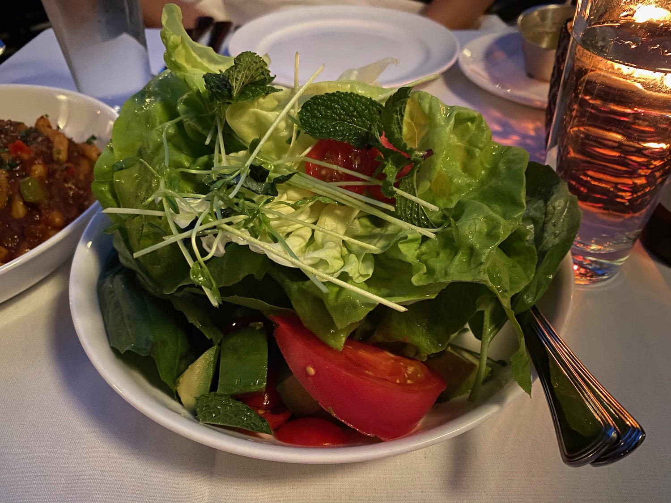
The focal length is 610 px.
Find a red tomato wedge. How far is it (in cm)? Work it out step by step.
Location: (359, 380)
Edge pixels: (276, 340), (426, 412)
Apparent span = sqrt((426 - 276)^2 + (412 - 340)^2) = 166 px
True span: about 6.6 cm
Distance from the camera = focal length * true span / apparent span = 610 * 6.6 / 166 = 24.3 cm
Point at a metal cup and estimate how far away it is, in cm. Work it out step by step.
Location: (542, 37)
Edge pixels: (532, 78), (549, 5)
Apparent span = sqrt((549 - 532)^2 + (78 - 5)^2) = 75 px
True span: about 6.3 cm
Distance from the camera = focal length * true span / apparent span = 610 * 6.3 / 75 = 51.2 cm
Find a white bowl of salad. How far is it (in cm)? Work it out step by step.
Location: (311, 263)
Edge pixels: (90, 226), (569, 299)
Apparent span = sqrt((569 - 90)^2 + (299 - 226)^2) = 485 px
True span: about 20.6 cm
Distance from the camera = focal length * true span / apparent span = 610 * 20.6 / 485 = 25.9 cm
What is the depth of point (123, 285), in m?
0.28
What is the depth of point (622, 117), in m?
0.31
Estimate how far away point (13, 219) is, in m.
0.35
